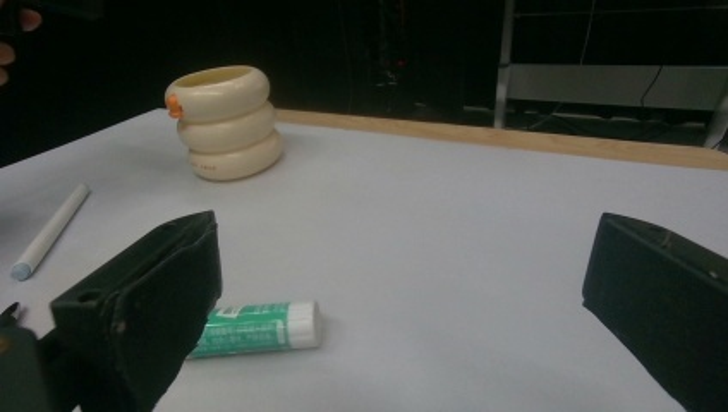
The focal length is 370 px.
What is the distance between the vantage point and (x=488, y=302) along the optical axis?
0.224 m

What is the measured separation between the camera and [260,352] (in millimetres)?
210

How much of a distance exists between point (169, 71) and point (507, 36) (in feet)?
4.105

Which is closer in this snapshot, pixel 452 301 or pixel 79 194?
pixel 452 301

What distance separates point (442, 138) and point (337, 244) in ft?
0.841

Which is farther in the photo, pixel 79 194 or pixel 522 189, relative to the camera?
pixel 79 194

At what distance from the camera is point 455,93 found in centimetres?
176.1

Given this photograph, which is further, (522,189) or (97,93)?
(97,93)

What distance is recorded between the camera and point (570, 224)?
276 millimetres

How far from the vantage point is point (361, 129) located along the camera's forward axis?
535 millimetres

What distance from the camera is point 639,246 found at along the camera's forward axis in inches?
2.85

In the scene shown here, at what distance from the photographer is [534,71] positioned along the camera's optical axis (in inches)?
60.63

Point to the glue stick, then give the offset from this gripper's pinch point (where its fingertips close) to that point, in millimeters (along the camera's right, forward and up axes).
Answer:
(258, 328), offset (-65, 86, -59)

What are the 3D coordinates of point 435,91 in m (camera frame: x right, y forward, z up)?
(0.360, 1.875, 0.573)

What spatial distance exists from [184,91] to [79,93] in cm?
61.9

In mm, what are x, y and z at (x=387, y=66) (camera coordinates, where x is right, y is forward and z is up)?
(124, 1959, 734)

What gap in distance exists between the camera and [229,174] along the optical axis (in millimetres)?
382
